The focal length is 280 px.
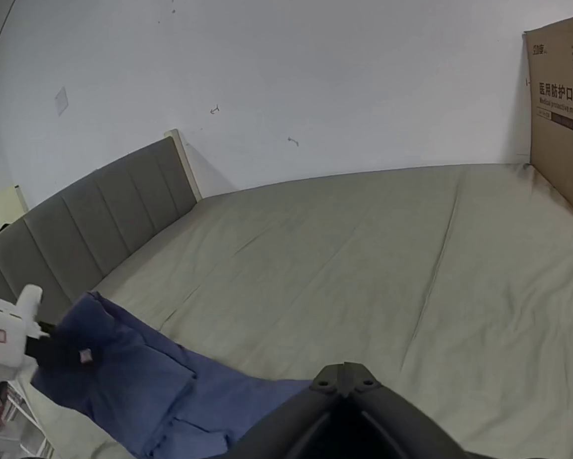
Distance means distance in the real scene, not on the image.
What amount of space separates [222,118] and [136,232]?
607mm

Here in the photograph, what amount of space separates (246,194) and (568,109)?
119.6 cm

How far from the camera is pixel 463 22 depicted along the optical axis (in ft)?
2.157

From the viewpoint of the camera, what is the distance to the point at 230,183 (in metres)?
1.364

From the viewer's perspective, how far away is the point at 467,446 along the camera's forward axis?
0.612 ft

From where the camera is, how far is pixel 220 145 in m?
1.278

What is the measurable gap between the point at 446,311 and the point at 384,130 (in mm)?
794

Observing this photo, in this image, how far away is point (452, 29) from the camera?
687 mm

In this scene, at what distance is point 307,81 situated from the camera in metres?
0.990

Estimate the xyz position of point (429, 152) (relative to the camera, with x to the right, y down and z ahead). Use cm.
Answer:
(51.9, -29.9, 93.2)

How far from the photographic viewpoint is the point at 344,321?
0.412 metres

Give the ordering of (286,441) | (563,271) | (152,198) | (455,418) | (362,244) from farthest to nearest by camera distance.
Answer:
(152,198)
(362,244)
(563,271)
(455,418)
(286,441)

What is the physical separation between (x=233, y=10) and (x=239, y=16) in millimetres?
44

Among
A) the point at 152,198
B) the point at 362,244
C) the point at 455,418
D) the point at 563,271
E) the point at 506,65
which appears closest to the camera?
the point at 455,418

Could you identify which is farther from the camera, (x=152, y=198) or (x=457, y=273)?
(x=152, y=198)

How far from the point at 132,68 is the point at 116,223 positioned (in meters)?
0.876

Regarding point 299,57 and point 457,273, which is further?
point 299,57

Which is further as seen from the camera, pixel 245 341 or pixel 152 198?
pixel 152 198

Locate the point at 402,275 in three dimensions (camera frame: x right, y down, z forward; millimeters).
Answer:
(203, 80, 462)

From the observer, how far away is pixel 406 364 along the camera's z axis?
0.307m

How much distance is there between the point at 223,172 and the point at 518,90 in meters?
1.294

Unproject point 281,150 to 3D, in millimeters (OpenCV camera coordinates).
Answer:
(-26, -332, 1173)

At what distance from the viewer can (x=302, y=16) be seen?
868 mm
